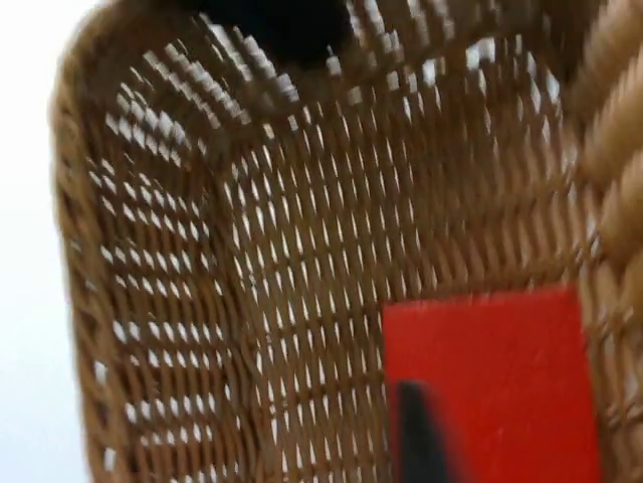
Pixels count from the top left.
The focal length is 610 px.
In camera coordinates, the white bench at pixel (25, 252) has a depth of 37.5 cm.
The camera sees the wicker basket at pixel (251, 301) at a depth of 28.9 cm.
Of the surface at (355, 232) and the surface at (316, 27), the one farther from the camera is the surface at (355, 232).
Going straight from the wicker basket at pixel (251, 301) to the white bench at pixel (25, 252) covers 17.1 cm.
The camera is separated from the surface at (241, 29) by 21.4 cm.
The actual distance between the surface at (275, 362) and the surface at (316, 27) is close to 14.4 cm.
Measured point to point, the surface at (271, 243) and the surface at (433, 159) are 8.5 cm apart.
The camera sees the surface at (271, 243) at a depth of 29.5 cm.
